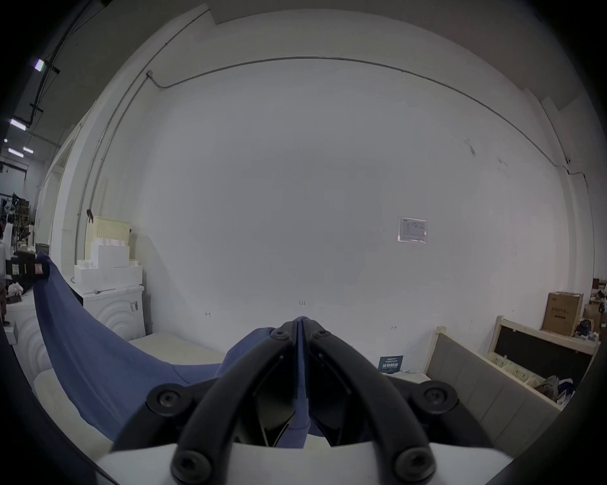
The camera sees the spot at [457, 325] at a depth of 985mm.
The spot at [458, 165] and the spot at [438, 116] sit about 510mm from each other.
The estimated distance from the spot at [409, 273] to the spot at [186, 246] is 1553mm.
The spot at [239, 90] has a depth from the camera of 1252mm.
The vector from the spot at [239, 90] to the spot at [457, 325] has a length of 2684mm.
